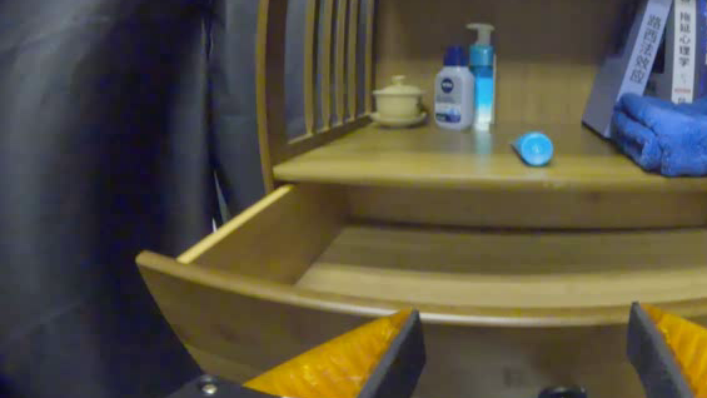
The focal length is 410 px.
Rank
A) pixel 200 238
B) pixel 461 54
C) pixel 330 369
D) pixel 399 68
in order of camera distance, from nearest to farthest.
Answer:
pixel 330 369
pixel 461 54
pixel 399 68
pixel 200 238

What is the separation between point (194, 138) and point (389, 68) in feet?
1.38

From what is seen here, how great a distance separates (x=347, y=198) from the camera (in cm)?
54.8

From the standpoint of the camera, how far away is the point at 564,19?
55.7 centimetres

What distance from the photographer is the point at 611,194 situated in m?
0.42

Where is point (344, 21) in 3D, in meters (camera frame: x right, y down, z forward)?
(-0.032, -0.279, 0.538)

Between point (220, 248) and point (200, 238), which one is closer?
point (220, 248)

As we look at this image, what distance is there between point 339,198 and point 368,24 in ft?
1.14

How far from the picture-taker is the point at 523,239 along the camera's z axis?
18.26 inches

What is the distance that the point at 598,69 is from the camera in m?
0.56

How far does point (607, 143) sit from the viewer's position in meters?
0.44

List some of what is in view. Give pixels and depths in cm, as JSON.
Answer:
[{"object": "squat bottle", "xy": [454, 88], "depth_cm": 56.8}, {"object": "folded towel", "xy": [705, 134], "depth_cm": 25.4}, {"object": "small tube", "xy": [533, 149], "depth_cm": 35.7}, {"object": "wooden drawer", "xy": [521, 275], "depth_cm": 39.1}, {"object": "books", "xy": [677, 44], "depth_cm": 37.4}, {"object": "countertop", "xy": [471, 168], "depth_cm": 37.2}]

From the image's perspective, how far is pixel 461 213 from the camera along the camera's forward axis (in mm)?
511

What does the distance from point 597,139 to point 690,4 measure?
266 mm

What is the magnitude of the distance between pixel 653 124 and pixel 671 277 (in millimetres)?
186

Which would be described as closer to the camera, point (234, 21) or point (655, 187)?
point (655, 187)

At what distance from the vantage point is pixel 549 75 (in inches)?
23.63

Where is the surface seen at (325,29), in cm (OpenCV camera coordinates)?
(-5.3, -24.3, 49.5)
